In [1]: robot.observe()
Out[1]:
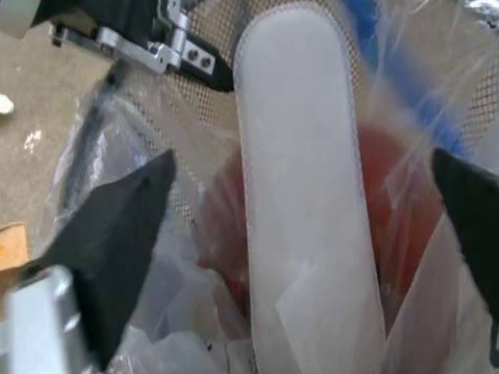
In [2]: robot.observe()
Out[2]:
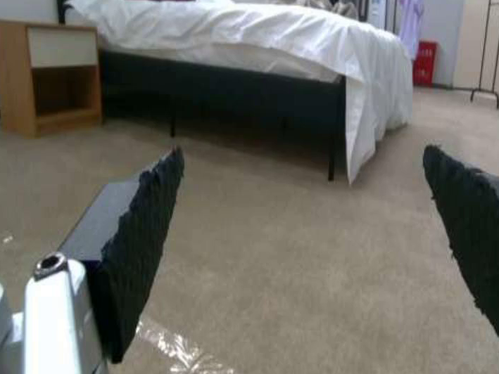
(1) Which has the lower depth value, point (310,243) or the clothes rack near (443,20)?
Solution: point (310,243)
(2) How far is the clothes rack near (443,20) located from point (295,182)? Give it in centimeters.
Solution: 496.3 cm
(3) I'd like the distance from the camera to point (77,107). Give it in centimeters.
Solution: 218.9 cm
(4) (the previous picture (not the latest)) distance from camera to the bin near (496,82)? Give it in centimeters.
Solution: 16.9 cm
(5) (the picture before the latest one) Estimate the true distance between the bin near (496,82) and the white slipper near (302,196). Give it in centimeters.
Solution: 12.3 cm
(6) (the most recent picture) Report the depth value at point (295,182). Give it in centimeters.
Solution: 147.5 cm
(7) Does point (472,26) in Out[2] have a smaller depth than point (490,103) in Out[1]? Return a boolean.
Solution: false
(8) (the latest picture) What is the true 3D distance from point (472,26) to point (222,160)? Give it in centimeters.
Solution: 489.5 cm
